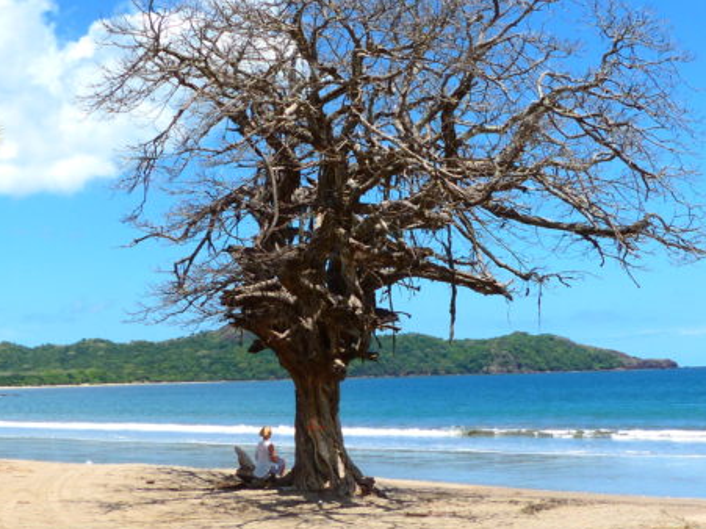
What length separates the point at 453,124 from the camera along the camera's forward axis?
1473cm

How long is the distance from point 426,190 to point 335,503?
4.57 m

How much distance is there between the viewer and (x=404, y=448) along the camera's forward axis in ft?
121

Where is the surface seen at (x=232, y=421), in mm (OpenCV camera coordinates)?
(-6819, 8893, 64967)

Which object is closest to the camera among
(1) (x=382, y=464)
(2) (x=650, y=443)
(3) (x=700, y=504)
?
(3) (x=700, y=504)

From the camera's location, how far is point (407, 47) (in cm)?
1394

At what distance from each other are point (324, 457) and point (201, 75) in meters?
5.58

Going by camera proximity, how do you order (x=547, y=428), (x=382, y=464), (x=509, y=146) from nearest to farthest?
(x=509, y=146)
(x=382, y=464)
(x=547, y=428)

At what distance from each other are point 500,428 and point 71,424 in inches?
804

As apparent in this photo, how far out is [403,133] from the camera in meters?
13.9

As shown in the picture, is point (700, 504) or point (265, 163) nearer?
point (265, 163)

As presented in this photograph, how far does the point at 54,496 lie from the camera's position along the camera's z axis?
16.2m

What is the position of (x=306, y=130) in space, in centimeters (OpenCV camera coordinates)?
(-61, -175, 1479)

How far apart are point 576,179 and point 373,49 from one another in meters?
3.11

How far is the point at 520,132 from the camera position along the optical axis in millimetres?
14065

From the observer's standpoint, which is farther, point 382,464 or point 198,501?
point 382,464

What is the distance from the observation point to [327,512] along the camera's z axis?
47.8 feet

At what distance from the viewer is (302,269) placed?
1484 cm

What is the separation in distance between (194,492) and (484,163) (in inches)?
271

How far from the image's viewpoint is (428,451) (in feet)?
114

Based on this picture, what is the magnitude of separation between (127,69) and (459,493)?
8518 mm

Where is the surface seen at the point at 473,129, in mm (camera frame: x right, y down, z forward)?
(1585, -1780, 14802)
